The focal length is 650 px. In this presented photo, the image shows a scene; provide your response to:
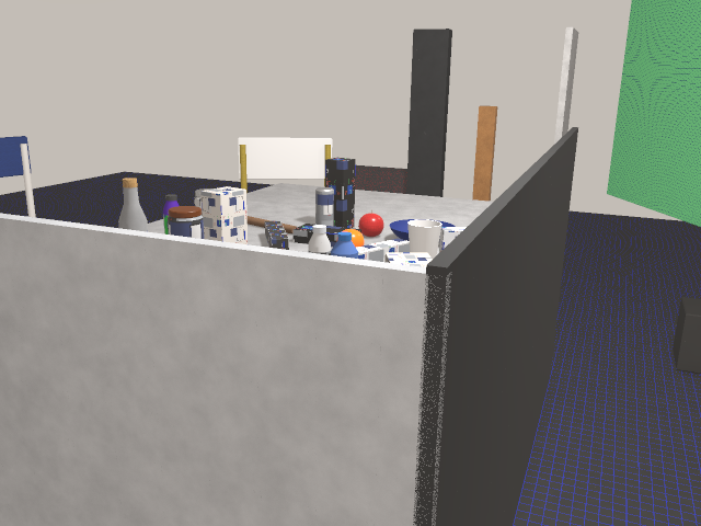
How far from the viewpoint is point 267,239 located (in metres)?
1.81

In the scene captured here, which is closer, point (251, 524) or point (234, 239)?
point (251, 524)

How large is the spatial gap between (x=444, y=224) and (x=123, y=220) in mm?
916

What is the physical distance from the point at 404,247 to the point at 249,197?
95.1cm

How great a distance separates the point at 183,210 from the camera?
4.849 feet

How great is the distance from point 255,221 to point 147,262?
1.26 metres

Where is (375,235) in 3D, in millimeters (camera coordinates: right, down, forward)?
(71, -81, 1882)

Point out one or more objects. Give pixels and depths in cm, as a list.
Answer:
- can [324, 206]: 189.2 cm
- cup [424, 236]: 155.7 cm
- box [342, 189]: 193.2 cm

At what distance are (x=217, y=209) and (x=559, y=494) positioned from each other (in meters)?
1.23

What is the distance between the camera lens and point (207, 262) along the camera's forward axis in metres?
0.71

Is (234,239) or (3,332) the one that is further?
(234,239)

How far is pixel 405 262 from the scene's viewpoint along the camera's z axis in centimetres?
143.0

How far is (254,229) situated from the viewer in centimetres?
196.9

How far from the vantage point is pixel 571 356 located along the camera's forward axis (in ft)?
9.03

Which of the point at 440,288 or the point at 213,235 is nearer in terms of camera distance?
the point at 440,288

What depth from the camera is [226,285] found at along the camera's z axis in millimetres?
708

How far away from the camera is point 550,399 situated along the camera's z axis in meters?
2.39

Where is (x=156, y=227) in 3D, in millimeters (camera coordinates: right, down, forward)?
(-589, -108, 1974)
